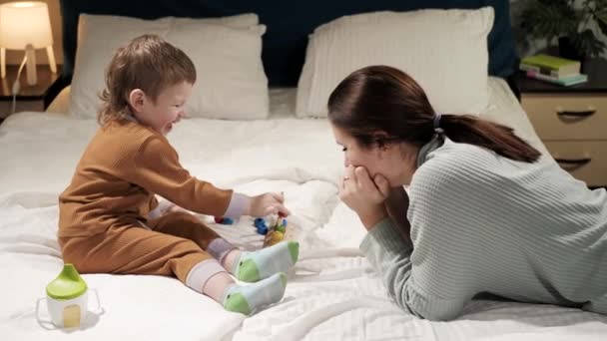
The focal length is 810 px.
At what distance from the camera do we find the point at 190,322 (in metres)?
1.53

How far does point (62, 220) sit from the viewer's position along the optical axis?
183 cm

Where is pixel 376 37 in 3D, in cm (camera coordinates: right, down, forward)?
(27, -49, 302)

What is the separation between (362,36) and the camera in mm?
3027

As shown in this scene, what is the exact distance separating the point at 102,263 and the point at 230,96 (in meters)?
1.31

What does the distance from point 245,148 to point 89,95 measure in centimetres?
69

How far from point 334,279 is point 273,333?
0.28m

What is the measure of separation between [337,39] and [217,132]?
0.60 m

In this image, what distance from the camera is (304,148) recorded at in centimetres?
260

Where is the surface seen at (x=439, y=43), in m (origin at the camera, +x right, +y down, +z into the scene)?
(0.50, -0.47, 2.97)

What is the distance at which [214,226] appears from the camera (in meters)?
2.03

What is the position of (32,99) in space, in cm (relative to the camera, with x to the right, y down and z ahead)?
(-108, -28, 324)

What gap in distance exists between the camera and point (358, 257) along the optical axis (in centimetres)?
187

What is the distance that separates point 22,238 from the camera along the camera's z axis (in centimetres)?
190

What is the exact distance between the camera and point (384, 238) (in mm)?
1647

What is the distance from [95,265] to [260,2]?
1.81 metres

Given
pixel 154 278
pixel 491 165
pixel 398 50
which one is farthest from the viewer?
pixel 398 50

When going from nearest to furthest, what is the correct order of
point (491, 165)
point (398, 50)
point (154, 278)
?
point (491, 165)
point (154, 278)
point (398, 50)

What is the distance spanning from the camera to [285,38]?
336cm

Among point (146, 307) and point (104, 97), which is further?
point (104, 97)

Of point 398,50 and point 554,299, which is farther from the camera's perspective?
point 398,50

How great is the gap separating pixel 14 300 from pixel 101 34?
1.66 metres

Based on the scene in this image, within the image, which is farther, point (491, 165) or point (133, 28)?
point (133, 28)
